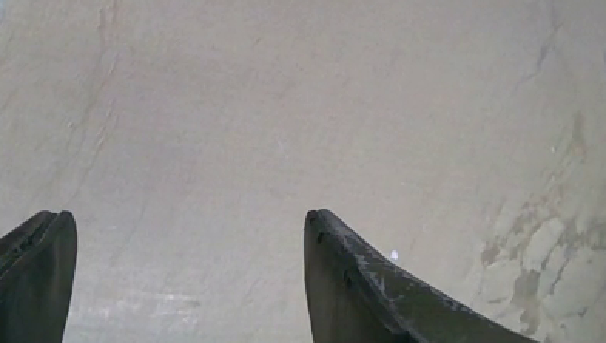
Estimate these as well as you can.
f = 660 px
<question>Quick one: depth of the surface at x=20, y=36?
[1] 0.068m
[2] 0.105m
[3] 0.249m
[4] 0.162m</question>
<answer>3</answer>
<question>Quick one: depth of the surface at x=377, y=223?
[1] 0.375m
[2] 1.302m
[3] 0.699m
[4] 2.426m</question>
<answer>1</answer>
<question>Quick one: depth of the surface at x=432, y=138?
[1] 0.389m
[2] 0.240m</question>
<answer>1</answer>
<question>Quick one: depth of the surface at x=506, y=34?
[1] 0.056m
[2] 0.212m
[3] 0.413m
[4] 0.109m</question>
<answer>3</answer>
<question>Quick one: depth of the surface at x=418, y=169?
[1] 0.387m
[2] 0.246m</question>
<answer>1</answer>
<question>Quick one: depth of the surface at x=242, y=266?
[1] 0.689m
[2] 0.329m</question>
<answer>2</answer>
